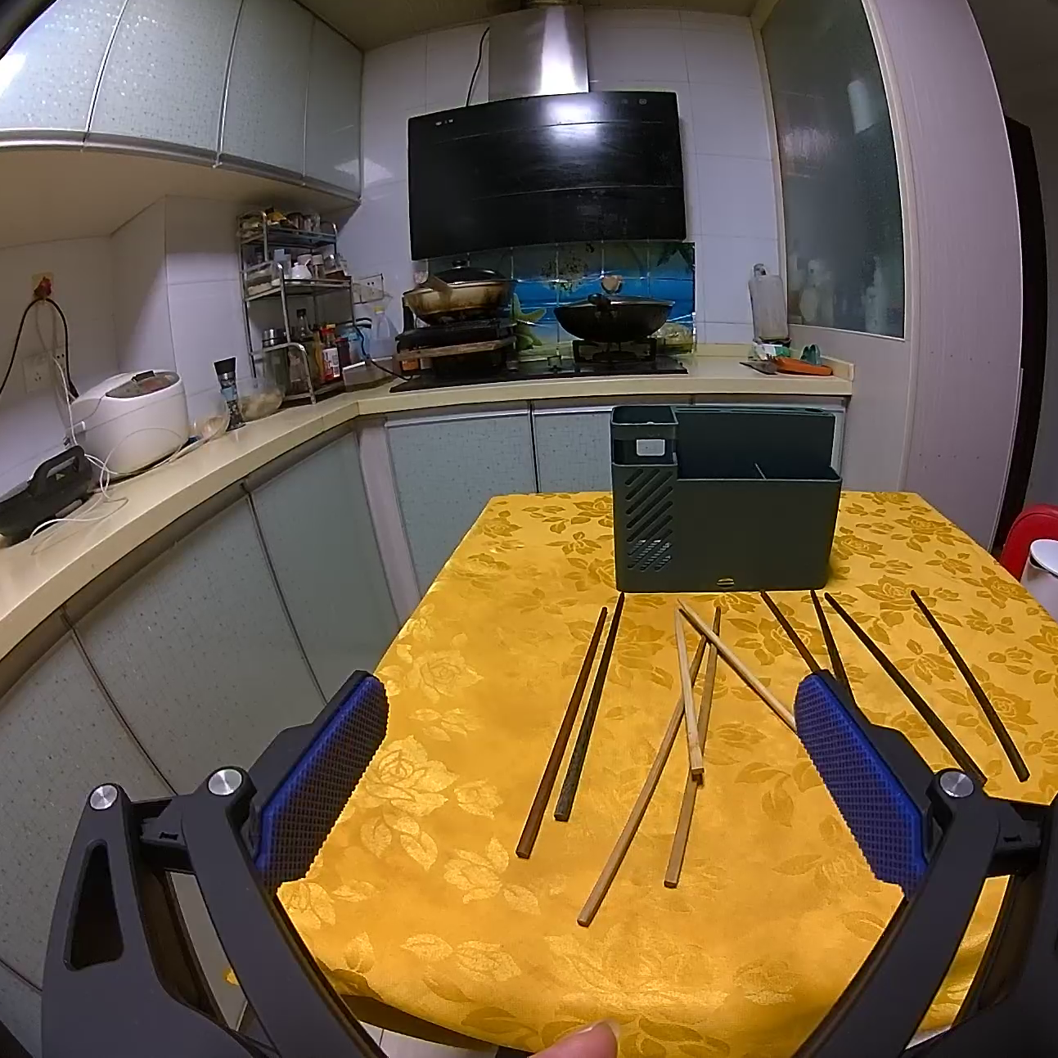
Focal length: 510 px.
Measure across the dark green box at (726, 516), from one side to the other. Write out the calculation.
Actual size ≈ 17.0 cm
Edges: (726, 407), (726, 590)
Apparent size = 590 - 407 = 183 px
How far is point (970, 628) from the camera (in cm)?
36.7
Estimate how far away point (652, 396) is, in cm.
108.9
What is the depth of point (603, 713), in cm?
33.3
